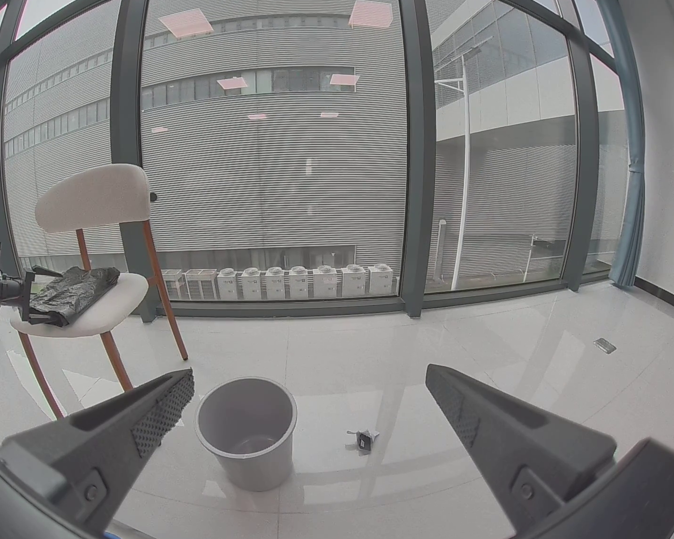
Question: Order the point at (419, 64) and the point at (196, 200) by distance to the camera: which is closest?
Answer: the point at (419, 64)

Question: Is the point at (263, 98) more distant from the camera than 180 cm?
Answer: no

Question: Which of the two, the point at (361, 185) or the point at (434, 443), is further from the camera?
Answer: the point at (361, 185)

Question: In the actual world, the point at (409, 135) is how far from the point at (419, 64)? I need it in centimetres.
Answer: 34.3 cm

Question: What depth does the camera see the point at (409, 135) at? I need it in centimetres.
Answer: 107.7 cm

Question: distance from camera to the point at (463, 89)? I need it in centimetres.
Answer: 102.5 cm

